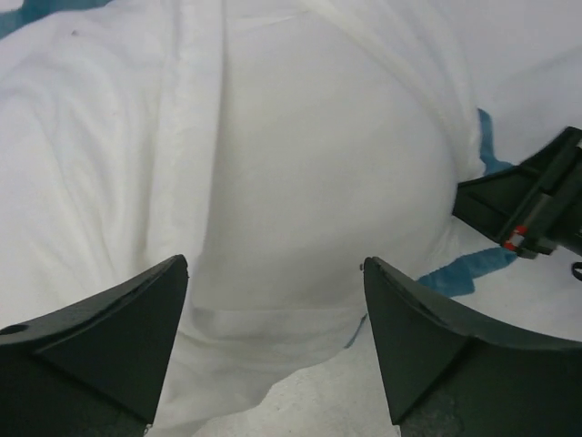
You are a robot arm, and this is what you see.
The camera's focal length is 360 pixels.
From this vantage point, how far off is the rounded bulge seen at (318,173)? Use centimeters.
21.2 centimeters
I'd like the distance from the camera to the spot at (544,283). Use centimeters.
39.5 centimeters
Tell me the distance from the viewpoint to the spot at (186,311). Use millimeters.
188 millimeters
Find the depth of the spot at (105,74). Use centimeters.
19.8 centimeters
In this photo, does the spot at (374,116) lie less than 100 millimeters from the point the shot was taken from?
no
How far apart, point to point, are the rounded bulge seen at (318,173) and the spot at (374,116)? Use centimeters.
5.3 centimeters
